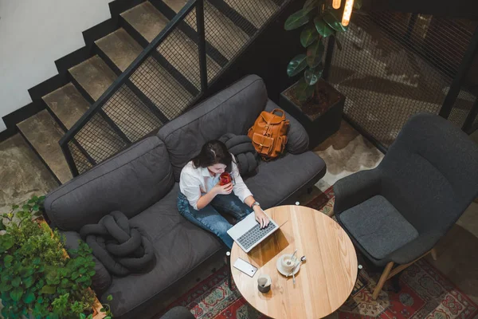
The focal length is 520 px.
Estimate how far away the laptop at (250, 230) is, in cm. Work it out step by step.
Opposite edges: (237, 244), (270, 218)
Real size ~ 29.3 cm
Apparent size = sqrt((270 - 237)**2 + (244 - 218)**2) = 42 px
Distance = focal length * real size / apparent size = 520 * 29.3 / 42 = 362.8 cm
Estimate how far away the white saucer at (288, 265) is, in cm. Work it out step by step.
Opposite edges: (276, 265), (300, 265)
Real size ~ 16.5 cm
Apparent size = 300 - 276 = 24 px
Distance = focal length * real size / apparent size = 520 * 16.5 / 24 = 357.5 cm
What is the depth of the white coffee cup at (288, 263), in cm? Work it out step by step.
Opposite edges: (288, 254), (288, 272)
Real size ~ 11.6 cm
Apparent size = 272 - 254 = 18 px
Distance = focal length * real size / apparent size = 520 * 11.6 / 18 = 335.1 cm
